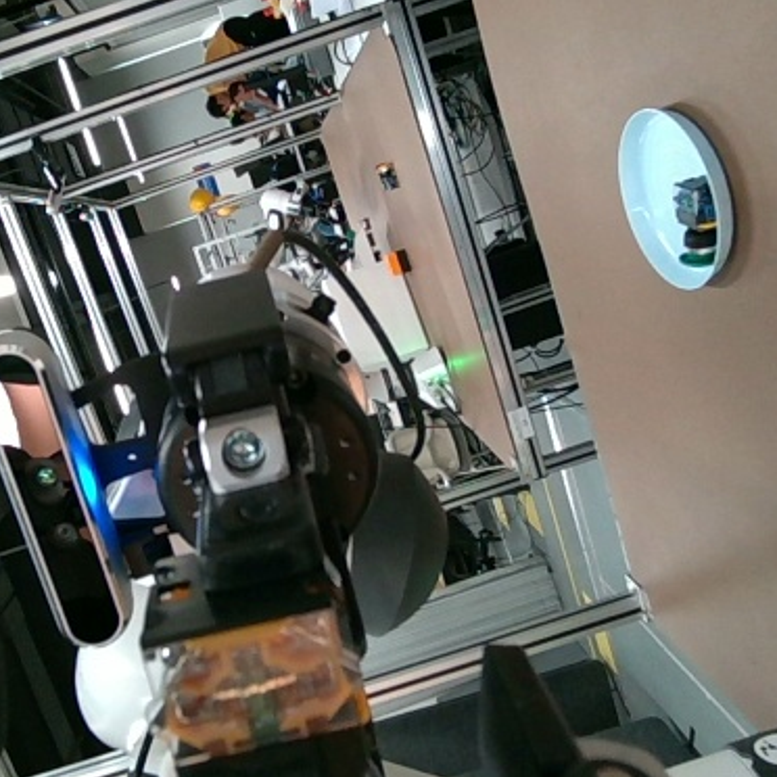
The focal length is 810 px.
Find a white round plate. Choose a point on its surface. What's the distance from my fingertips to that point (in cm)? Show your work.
Where the fingertips would meet: pixel (248, 661), depth ≈ 16.4 cm
White round plate: pixel (665, 149), depth ≈ 78.4 cm
Ahead = object depth - fingertip depth = 78.4 - 16.4 = 62.0 cm
Right of the fingertips ≈ 36.5 cm
Down from the fingertips ≈ -27.2 cm
Total distance = sqrt(ahead^2 + right^2 + down^2) = sqrt(62.0^2 + 36.5^2 + (-27.2)^2) = 76.9 cm
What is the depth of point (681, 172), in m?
0.77
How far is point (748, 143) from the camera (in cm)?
66.8
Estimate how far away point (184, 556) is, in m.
0.21
